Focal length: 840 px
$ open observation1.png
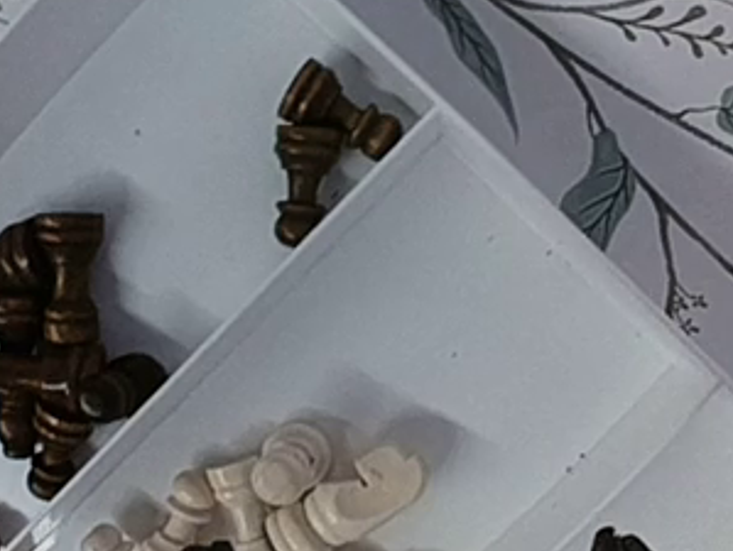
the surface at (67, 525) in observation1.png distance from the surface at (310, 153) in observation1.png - 0.117 m
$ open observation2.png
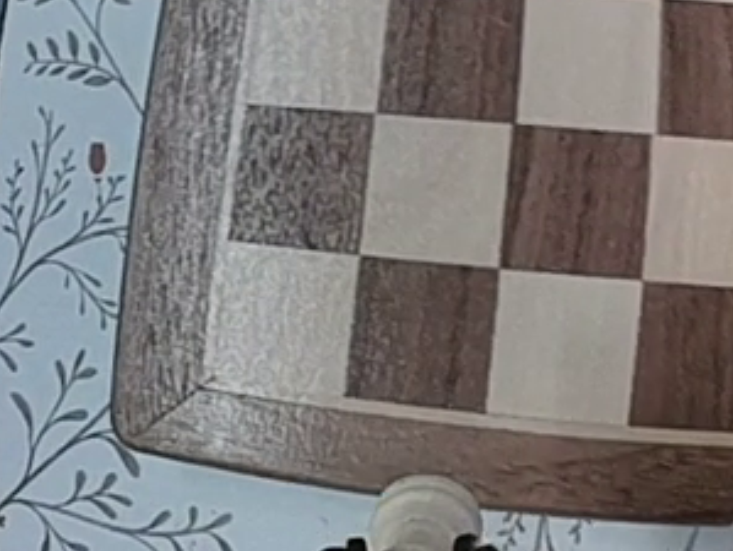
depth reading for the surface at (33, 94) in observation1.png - 0.193 m
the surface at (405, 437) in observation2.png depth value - 0.176 m
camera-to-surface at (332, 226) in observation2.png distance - 0.179 m
